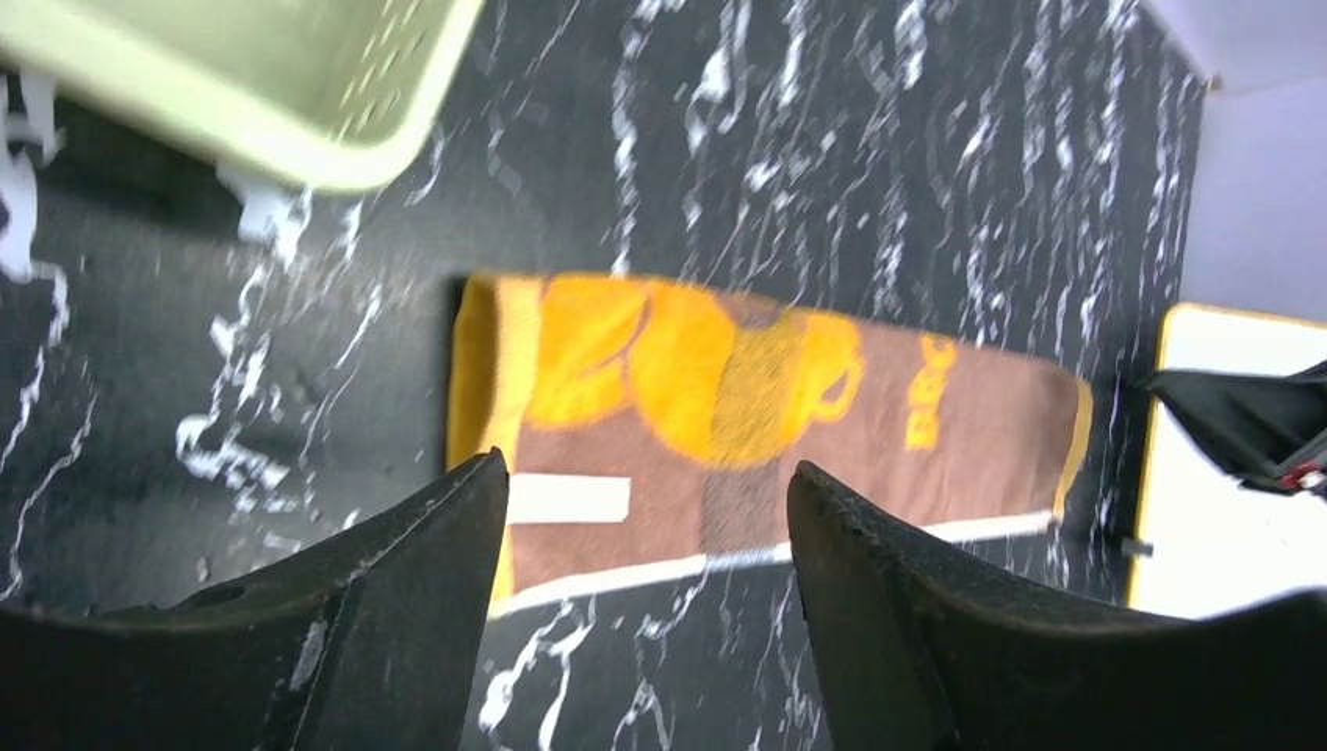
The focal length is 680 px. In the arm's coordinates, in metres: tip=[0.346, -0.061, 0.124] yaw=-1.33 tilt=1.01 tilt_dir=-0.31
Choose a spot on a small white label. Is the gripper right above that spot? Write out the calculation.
Small white label: pixel (554, 499)
Going straight down, the gripper lands at: (462, 423)
Gap right in the picture ~ 0.036 m
Gap up in the picture ~ -0.031 m
Picture right, in the arm's axes = (cos(yaw), sin(yaw)) = (cos(-1.33), sin(-1.33)) = (0.238, -0.971)
Picture up, in the arm's axes = (-sin(yaw), cos(yaw)) = (0.971, 0.238)
Move = gap right * picture right + gap up * picture up = 0.036 * (0.238, -0.971) + (-0.031) * (0.971, 0.238) = (-0.022, -0.042) m
Goal = tip + move = (0.346, -0.061) + (-0.022, -0.042) = (0.324, -0.103) m
Length of the move = sqrt((-0.022)**2 + (-0.042)**2) = 0.047 m
Lined up (within 0.02 m)? 0.047 >= 0.02, so no
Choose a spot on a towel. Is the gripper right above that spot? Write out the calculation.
Towel: pixel (651, 382)
Going straight down, the gripper lands at: (462, 423)
Gap right in the picture ~ 0.080 m
Gap up in the picture ~ 0.010 m
Picture right, in the arm's axes = (cos(yaw), sin(yaw)) = (cos(-1.33), sin(-1.33)) = (0.238, -0.971)
Picture up, in the arm's axes = (-sin(yaw), cos(yaw)) = (0.971, 0.238)
Move = gap right * picture right + gap up * picture up = 0.080 * (0.238, -0.971) + 0.010 * (0.971, 0.238) = (0.029, -0.075) m
Goal = tip + move = (0.346, -0.061) + (0.029, -0.075) = (0.375, -0.136) m
Length of the move = sqrt(0.029**2 + (-0.075)**2) = 0.080 m
Lined up (within 0.02 m)? 0.080 >= 0.02, so no
